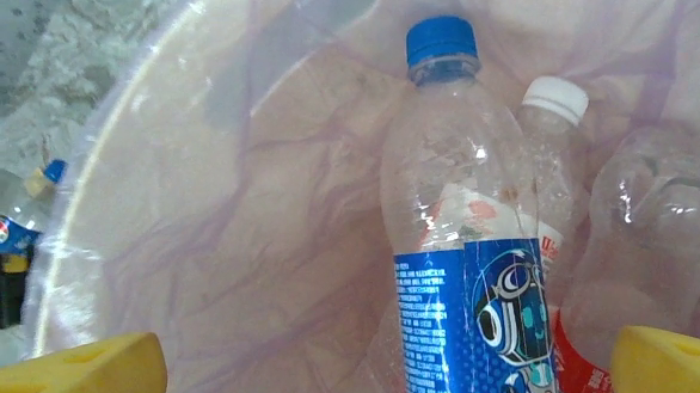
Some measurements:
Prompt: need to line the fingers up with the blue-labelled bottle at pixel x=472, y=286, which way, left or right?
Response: right

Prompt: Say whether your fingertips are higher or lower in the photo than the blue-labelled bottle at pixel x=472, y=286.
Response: lower

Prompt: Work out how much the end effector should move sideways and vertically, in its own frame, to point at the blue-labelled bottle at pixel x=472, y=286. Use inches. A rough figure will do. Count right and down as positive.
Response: [1, 1]

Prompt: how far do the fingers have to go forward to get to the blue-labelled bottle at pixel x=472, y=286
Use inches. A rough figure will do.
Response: 2

